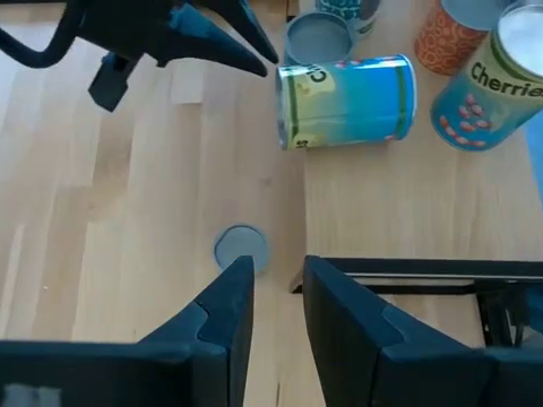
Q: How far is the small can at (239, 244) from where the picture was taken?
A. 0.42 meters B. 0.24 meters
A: A. 0.42 meters
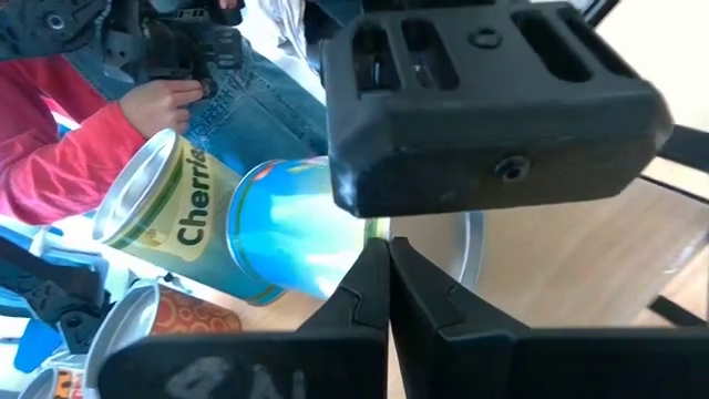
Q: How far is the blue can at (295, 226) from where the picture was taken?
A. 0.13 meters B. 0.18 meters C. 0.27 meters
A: A. 0.13 meters
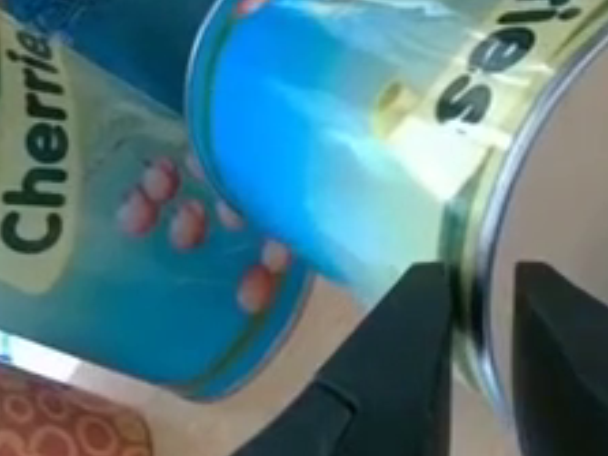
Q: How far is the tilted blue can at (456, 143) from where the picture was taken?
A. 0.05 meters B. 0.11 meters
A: B. 0.11 meters
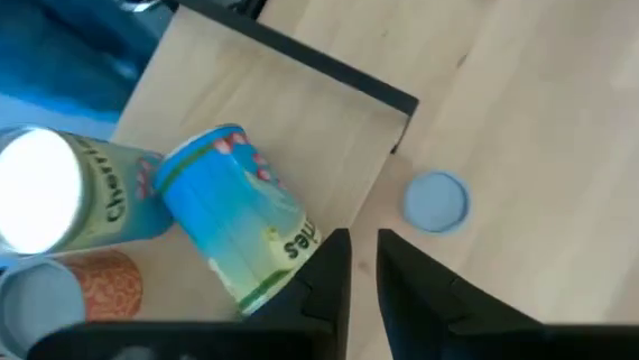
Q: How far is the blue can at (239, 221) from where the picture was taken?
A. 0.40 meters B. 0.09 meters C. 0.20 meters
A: C. 0.20 meters
